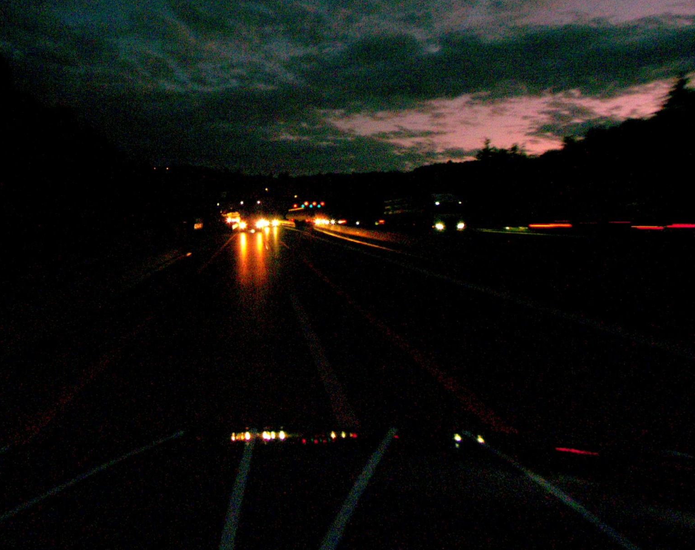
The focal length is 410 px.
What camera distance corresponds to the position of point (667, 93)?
43515 millimetres

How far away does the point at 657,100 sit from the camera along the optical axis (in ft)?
146

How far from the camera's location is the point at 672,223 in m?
30.6

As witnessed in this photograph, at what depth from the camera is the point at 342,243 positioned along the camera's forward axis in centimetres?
2444

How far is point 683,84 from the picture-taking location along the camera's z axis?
43.3 metres

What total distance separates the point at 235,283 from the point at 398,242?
868cm

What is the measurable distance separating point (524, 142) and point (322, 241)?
61533 mm

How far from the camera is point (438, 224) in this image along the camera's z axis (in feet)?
138

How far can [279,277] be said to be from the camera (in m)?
11.5

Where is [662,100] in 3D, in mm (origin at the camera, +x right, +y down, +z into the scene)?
(28557, -16438, 44026)

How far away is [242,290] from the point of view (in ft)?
30.5

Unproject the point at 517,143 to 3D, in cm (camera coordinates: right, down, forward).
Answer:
(2945, -2349, 7957)

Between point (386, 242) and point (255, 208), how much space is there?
3075cm

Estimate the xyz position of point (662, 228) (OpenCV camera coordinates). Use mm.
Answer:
(19569, -3227, 31405)

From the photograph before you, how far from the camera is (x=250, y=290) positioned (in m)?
9.29

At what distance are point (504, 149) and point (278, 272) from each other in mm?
81836

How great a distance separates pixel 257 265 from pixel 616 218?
30316mm
